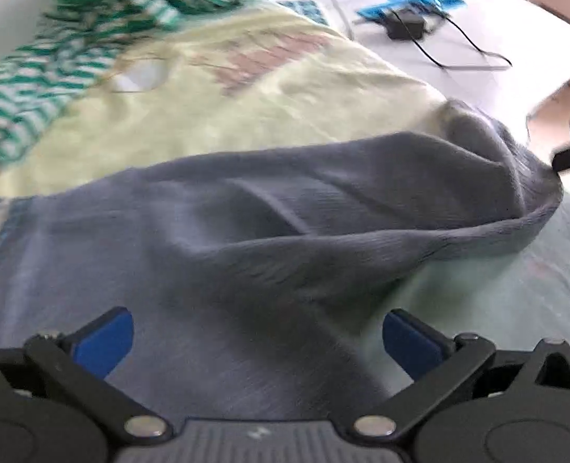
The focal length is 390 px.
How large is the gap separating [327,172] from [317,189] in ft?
0.054

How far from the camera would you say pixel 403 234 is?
191 millimetres

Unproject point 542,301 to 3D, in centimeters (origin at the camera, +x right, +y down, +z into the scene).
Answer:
(15.2, 4.2, 19.2)

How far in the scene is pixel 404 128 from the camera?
0.916ft

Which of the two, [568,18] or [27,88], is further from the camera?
[568,18]

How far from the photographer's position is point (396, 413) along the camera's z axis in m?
0.067

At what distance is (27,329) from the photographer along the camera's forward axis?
194 mm

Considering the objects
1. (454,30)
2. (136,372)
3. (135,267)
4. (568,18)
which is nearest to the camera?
(136,372)

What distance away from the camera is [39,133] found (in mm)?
308

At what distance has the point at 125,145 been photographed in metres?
0.290

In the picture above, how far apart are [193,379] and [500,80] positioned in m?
0.630

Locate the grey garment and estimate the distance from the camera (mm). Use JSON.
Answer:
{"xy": [250, 235], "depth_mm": 225}

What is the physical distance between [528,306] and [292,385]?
0.141 meters

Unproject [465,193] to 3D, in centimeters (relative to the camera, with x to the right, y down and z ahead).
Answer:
(11.0, -2.2, 22.0)

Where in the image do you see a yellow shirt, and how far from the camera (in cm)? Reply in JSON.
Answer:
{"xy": [250, 99], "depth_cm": 30.6}

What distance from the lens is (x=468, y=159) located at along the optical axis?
221 mm

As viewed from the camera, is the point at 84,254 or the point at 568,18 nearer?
the point at 84,254

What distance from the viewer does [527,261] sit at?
0.208 metres

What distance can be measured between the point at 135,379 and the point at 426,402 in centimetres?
15.5
